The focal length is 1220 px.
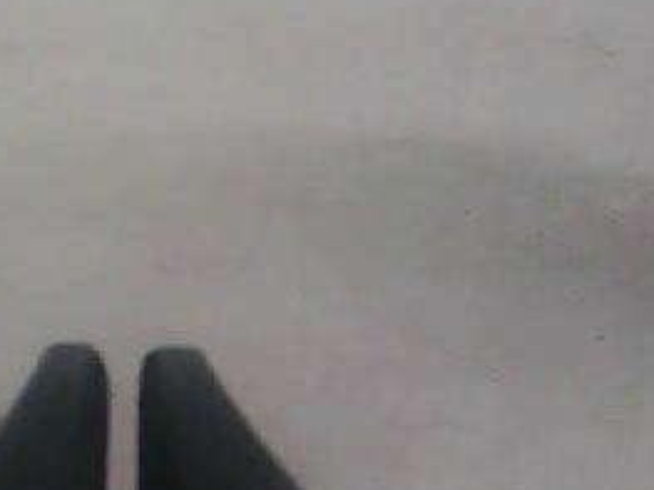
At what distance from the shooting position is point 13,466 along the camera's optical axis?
0.088 m

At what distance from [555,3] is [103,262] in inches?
10.00

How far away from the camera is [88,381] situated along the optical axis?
10.4cm

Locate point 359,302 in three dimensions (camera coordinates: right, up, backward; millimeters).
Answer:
(10, -18, -395)

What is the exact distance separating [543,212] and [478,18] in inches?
5.18

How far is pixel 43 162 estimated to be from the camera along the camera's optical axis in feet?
1.436

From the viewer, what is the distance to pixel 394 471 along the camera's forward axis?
345 millimetres

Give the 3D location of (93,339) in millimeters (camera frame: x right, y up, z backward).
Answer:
(-71, -29, -372)

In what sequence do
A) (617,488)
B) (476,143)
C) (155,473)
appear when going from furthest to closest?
(476,143) > (617,488) > (155,473)

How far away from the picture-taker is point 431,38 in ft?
1.711

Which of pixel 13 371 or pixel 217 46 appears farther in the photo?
pixel 217 46

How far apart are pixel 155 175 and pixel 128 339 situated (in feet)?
0.274

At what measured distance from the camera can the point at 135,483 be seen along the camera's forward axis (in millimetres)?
101

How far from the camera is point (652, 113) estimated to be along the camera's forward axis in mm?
489

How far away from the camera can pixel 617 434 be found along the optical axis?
36.3 centimetres

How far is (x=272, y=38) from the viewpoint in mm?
514

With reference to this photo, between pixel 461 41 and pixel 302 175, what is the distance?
11.7 cm

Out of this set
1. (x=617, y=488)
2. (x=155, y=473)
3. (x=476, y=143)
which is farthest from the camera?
(x=476, y=143)

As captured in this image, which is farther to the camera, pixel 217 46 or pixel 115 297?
pixel 217 46

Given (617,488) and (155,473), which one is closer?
(155,473)

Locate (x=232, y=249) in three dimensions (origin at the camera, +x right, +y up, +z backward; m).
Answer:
(-0.031, -0.002, -0.409)

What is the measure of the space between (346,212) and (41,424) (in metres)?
0.336

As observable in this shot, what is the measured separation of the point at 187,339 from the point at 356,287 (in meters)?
0.059
